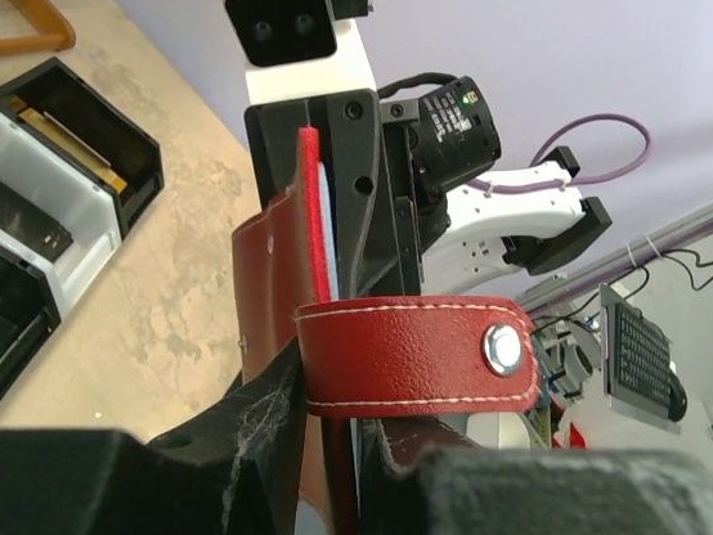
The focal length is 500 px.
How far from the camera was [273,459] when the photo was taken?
74 mm

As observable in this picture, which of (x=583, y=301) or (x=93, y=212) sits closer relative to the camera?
(x=93, y=212)

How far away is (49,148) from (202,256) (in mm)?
240

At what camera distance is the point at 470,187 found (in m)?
0.424

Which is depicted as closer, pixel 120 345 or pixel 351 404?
pixel 351 404

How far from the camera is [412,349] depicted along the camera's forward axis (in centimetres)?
9.6

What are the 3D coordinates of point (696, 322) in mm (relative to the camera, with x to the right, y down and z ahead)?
(1663, 267, 2401)

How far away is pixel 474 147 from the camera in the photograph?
304 mm

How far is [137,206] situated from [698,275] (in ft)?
2.592

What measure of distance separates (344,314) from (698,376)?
3089mm

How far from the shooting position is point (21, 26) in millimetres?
637

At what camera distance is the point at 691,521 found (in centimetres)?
3.0

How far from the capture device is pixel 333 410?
4.00 inches

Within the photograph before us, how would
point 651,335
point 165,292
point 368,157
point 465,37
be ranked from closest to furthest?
point 368,157 < point 165,292 < point 465,37 < point 651,335

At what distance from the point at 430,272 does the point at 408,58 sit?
0.375m

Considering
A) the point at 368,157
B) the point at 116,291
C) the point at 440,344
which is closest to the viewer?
the point at 440,344

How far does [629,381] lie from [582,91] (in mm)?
455

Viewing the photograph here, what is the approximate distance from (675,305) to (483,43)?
2.195 metres

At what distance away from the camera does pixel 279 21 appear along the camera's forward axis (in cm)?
20.9

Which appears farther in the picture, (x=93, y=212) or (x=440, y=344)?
(x=93, y=212)

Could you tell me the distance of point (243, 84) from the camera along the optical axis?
0.871 m

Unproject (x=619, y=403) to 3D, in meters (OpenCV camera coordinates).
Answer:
(0.394, 0.203, 0.741)

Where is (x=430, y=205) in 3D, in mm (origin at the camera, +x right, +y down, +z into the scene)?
(51, -43, 346)
